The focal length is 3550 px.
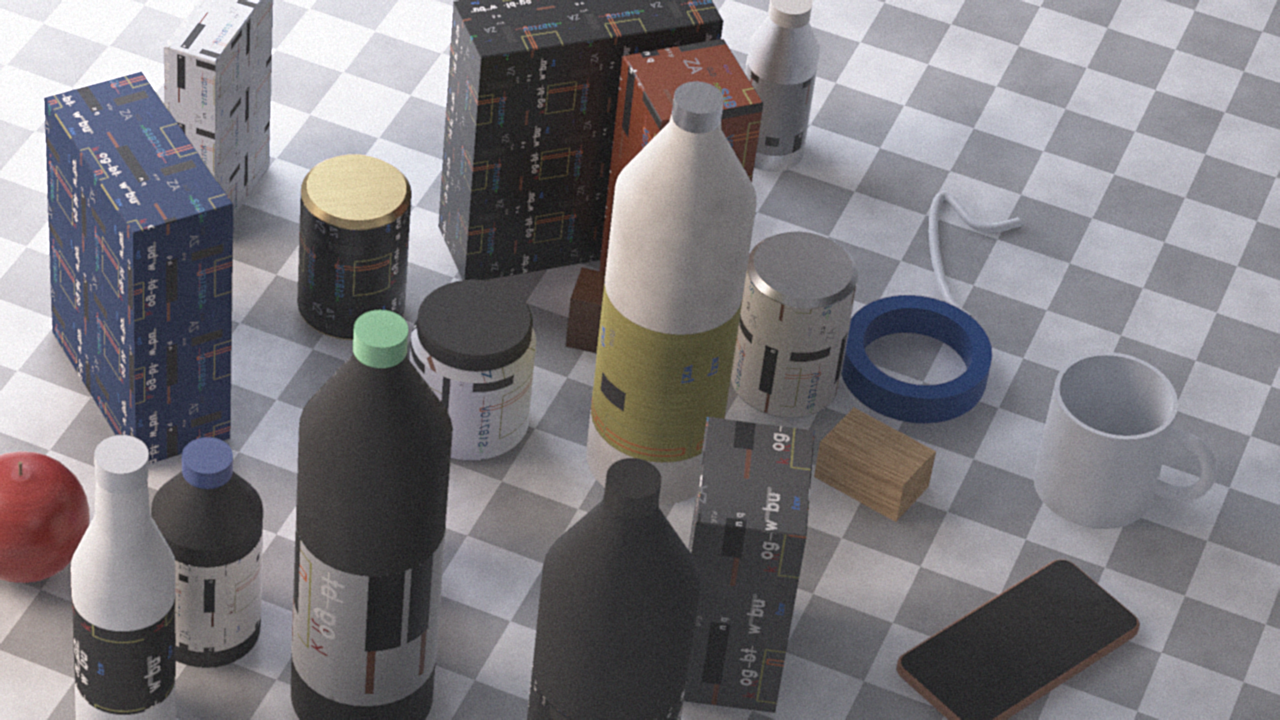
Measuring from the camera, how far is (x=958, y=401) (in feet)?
7.881

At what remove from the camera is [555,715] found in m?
1.998

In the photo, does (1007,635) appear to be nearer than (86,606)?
No

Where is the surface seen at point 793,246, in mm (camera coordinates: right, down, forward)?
(102, -75, 2359)

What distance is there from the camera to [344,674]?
2114 mm

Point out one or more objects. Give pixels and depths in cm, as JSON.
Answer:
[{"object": "bottle", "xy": [783, 82], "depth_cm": 252.3}]

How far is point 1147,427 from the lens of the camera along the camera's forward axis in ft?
7.774

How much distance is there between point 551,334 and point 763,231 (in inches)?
7.55

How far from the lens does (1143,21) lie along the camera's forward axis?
2748mm

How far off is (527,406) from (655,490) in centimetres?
44.3

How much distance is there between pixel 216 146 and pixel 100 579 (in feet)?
1.514

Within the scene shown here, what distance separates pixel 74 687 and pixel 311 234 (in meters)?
0.362

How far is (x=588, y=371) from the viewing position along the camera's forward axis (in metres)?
2.414

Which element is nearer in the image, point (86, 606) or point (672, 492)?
point (86, 606)

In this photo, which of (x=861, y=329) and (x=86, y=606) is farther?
(x=861, y=329)

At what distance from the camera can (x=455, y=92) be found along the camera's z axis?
239.9 centimetres

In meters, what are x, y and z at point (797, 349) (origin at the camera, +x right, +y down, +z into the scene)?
(0.104, -0.007, 2.349)

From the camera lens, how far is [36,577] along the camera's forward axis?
2.205 metres
